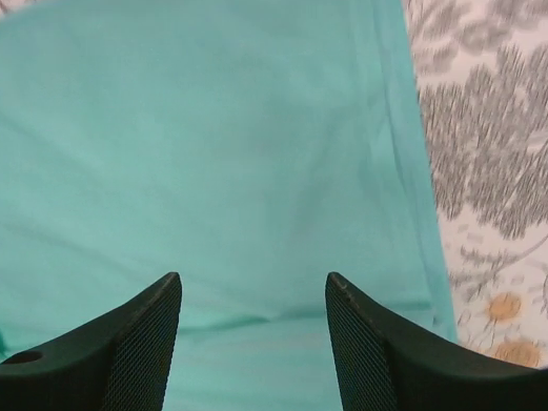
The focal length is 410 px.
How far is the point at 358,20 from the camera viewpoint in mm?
235

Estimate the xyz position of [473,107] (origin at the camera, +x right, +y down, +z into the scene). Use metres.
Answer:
(0.111, -0.054, 0.238)

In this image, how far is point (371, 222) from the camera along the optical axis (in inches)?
10.46

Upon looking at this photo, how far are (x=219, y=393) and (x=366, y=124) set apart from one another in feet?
0.781

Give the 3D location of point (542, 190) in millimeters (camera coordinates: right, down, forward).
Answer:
(154, -8, 243)

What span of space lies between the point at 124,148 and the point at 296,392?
22.2 cm

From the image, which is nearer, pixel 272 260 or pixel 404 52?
pixel 404 52

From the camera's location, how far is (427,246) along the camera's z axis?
0.264m

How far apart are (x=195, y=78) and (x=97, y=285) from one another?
17.9 cm

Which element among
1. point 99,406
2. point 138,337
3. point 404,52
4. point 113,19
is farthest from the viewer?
point 113,19

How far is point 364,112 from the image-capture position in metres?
0.248

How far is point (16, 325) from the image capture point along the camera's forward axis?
346 millimetres

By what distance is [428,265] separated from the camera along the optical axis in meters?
0.267

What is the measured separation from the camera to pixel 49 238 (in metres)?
0.313

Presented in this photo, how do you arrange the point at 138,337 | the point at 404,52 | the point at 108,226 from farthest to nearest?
the point at 108,226 > the point at 404,52 > the point at 138,337

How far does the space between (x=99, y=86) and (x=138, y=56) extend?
1.38 inches

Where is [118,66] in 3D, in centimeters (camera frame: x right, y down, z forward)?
(-10.0, -8.9, 26.6)

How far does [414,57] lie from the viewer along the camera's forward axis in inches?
9.27

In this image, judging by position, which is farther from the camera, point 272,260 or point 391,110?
point 272,260

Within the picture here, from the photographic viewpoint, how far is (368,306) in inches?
4.26

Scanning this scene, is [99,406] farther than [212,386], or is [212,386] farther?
[212,386]

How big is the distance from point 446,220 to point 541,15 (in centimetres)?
11.6

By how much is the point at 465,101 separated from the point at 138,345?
220 mm
